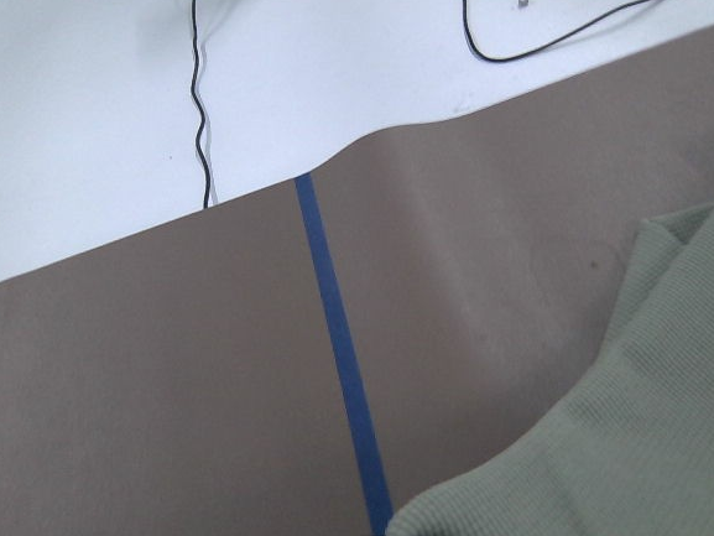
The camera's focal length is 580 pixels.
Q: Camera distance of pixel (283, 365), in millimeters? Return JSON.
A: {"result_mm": 278}
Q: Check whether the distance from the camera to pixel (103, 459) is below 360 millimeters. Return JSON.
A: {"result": true}
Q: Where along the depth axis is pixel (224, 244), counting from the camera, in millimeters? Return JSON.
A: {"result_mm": 332}
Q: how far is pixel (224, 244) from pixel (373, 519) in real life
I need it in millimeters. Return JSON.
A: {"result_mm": 174}
